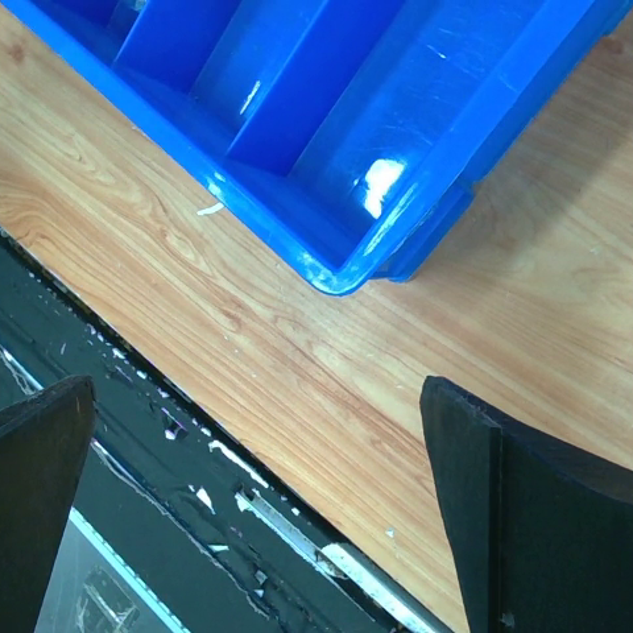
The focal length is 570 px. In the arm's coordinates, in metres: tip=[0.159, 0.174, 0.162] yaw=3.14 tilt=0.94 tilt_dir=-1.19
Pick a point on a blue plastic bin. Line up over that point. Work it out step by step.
Blue plastic bin: pixel (335, 108)
Where the gripper would land: (403, 349)
Gap right in the image ≈ -0.033 m
Gap up in the image ≈ 0.122 m
Image right, in the arm's axes = (cos(yaw), sin(yaw)) = (cos(3.14), sin(3.14)) = (-1.000, 0.002)
Image up, in the arm's axes = (-sin(yaw), cos(yaw)) = (-0.002, -1.000)
Move = gap right × image right + gap up × image up = -0.033 × (-1.000, 0.002) + 0.122 × (-0.002, -1.000) = (0.033, -0.122) m
Target = tip + move = (0.159, 0.174) + (0.033, -0.122) = (0.192, 0.052) m
Distance to move = √(0.033² + (-0.122)²) = 0.126 m
Already lined up (within 0.02 m)? 0.126 ≥ 0.02, so no
